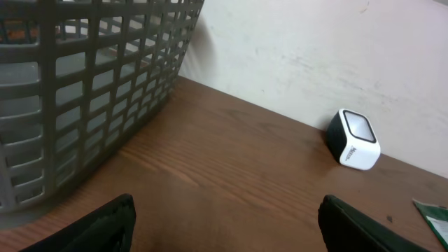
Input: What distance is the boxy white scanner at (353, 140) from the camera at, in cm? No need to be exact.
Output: Approx. 48 cm.
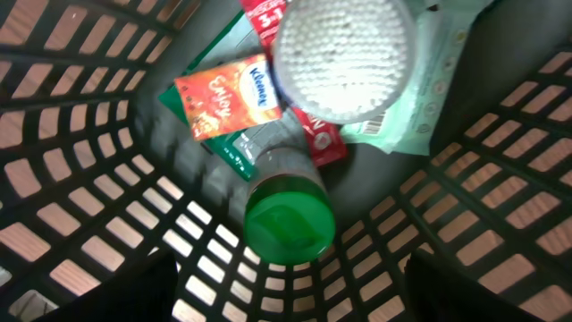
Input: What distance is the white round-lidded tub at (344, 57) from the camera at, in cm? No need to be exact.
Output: Approx. 17 cm.
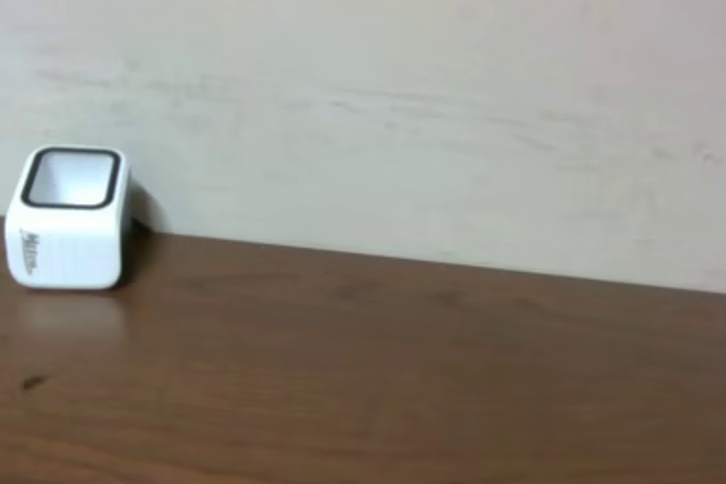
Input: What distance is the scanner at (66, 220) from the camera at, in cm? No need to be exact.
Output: Approx. 47 cm.
